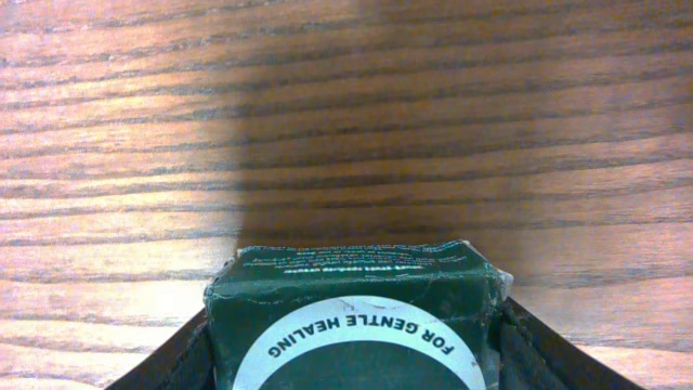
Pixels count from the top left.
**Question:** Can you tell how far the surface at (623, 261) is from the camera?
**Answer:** around 9.3cm

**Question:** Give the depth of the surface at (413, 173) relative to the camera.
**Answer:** around 9.2cm

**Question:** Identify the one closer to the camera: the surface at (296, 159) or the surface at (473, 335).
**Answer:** the surface at (473, 335)

